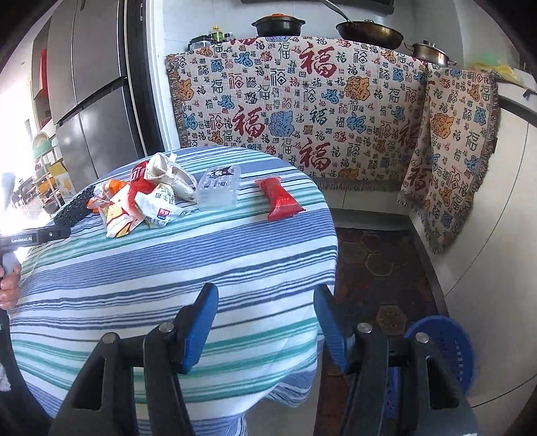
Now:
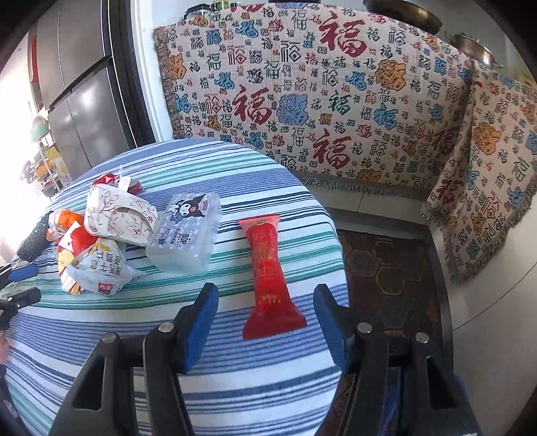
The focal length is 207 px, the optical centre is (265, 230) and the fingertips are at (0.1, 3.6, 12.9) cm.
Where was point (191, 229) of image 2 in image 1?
[226, 180]
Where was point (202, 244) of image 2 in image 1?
[234, 191]
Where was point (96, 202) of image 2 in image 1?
[158, 161]
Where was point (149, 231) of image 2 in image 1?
[193, 186]
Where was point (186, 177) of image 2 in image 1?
[208, 166]
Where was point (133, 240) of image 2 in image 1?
[184, 187]
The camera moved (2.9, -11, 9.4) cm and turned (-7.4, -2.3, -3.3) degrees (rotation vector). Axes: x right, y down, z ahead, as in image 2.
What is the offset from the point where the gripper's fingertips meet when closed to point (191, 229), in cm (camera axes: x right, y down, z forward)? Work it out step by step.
In image 1: (226, 180)
Lens distortion: small
Without the rotation = (226, 180) rotated by (7.4, 2.3, 3.3) degrees = (237, 149)
Disparity in y = 149 - 229 = -80 px
Pixels from centre = 149 - 230 = -81 px
Depth = (focal length * move down - pixels from centre * move ahead) / disparity = (207 * (-11) - (-81) * 9.4) / (-80) = (-2277 - (-761.4)) / (-80) = -1515.6 / (-80) = 18.9 cm
Right of the camera ~ -7.1 cm
Down from the camera ~ -0.1 cm
From the fingertips = (right, down, depth) - fingertips = (-7.1, -0.1, 18.9) - (0.1, 3.6, 12.9) = (-7.2, -3.7, 6.0) cm
If I closed now, would that point be between the fingertips? no
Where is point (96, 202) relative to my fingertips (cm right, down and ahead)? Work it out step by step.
In image 1: (158, 161)
Lens distortion: too large to triangulate
Depth ~ 14.7 cm
Right of the camera ~ -16.1 cm
Down from the camera ~ -2.7 cm
From the fingertips = (right, down, depth) - fingertips = (-16.1, -2.7, 14.7) - (0.1, 3.6, 12.9) = (-16.2, -6.3, 1.8) cm
If I closed now, would that point be between the fingertips? no
